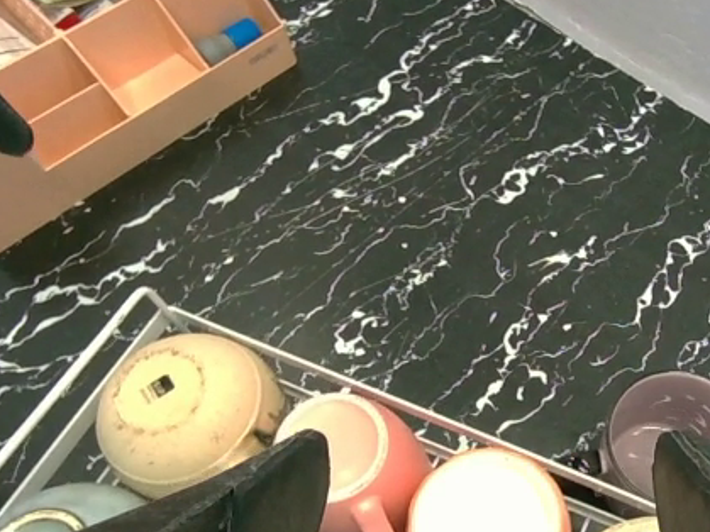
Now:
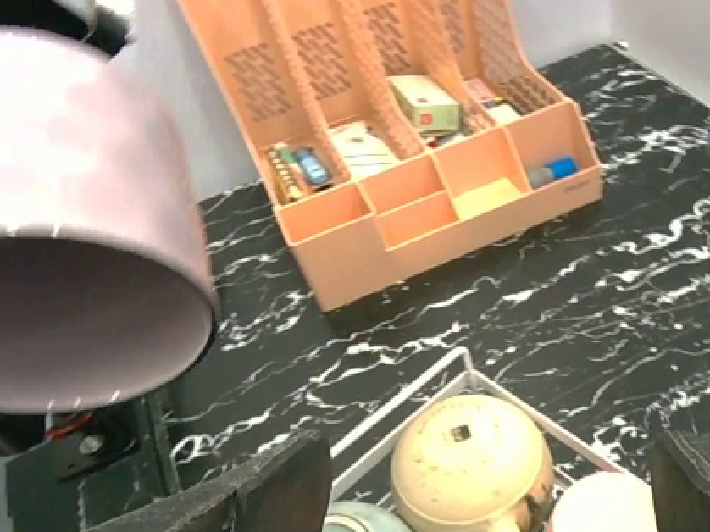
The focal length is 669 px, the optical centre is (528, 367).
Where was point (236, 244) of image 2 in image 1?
out of view
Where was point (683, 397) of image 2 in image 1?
[418, 275]
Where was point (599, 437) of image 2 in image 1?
[340, 335]
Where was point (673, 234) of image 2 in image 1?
[382, 96]
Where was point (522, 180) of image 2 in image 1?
[194, 55]
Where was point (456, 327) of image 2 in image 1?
[161, 246]
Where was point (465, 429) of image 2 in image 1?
[165, 380]
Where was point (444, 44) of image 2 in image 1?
out of view
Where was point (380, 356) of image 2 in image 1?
[77, 298]
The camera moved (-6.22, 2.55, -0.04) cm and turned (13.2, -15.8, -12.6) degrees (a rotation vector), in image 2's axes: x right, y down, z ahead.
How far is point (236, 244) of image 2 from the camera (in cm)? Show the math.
Same point in image 1: out of view, so can't triangulate
Estimated depth ≈ 75.4 cm
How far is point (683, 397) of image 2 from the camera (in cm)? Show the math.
Same point in image 1: (418, 275)
Lens distortion: small
Corrected for the turn = (418, 275) rotated by (-13.2, 15.8, 12.6) degrees = (609, 428)
Shift in x = 609 - 683 = -74 px
Pixels from centre = 609 - 528 = 81 px
Depth = (focal length * move right - pixels from centre * move ahead) / shift = (669 * (-6.22) - 81 * (-0.04)) / (-74) = (-4161.18 - (-3.24)) / (-74) = -4157.94 / (-74) = 56.2 cm
